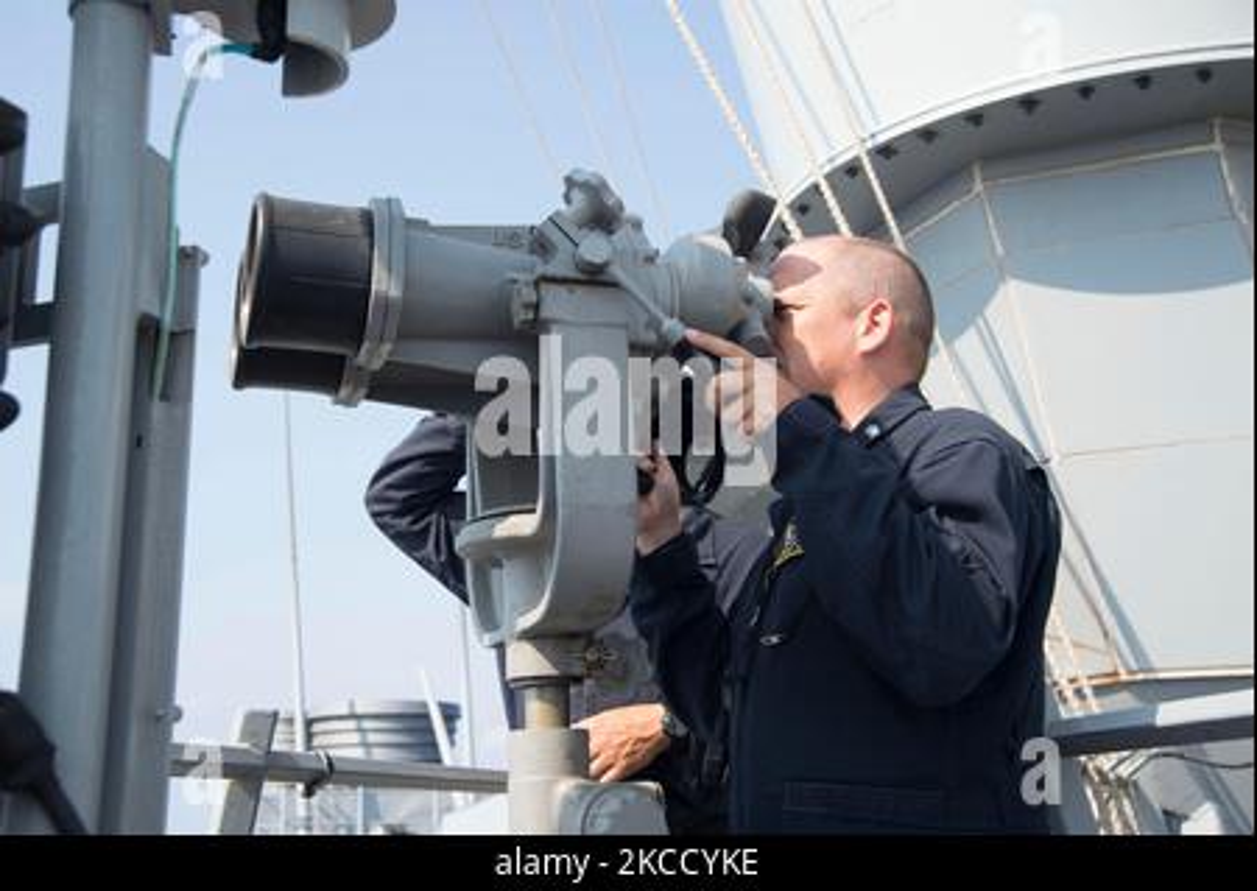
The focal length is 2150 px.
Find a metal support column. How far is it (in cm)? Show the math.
Location: (152, 573)
Edges: (129, 830), (185, 249)
Span in pixels = √((185 − 129)² + (830 − 249)²) = 584 px
True span ≈ 64.9 cm
Distance from the camera = focal length × true span ÷ span in pixels = 2150 × 64.9 ÷ 584 = 238.9 cm
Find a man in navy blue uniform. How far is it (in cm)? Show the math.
Location: (861, 579)
Edges: (839, 238), (878, 830)
Span in pixels = √((878 − 839)² + (830 − 238)²) = 593 px
True span ≈ 78.3 cm
Distance from the camera = focal length × true span ÷ span in pixels = 2150 × 78.3 ÷ 593 = 283.9 cm
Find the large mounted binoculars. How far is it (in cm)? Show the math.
Location: (512, 333)
Edges: (250, 227), (629, 451)
Span in pixels = √((629 − 250)² + (451 − 227)²) = 440 px
True span ≈ 52.5 cm
Distance from the camera = focal length × true span ÷ span in pixels = 2150 × 52.5 ÷ 440 = 256.5 cm
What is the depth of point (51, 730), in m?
2.271
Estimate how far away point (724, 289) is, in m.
2.712
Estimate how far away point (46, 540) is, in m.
2.318
